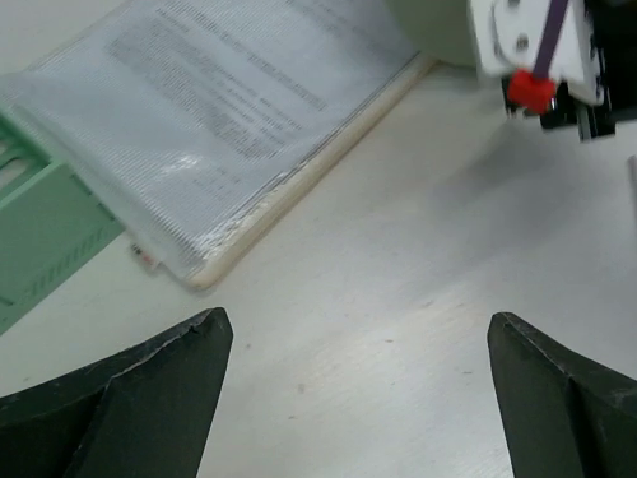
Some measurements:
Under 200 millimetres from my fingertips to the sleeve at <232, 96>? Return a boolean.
false

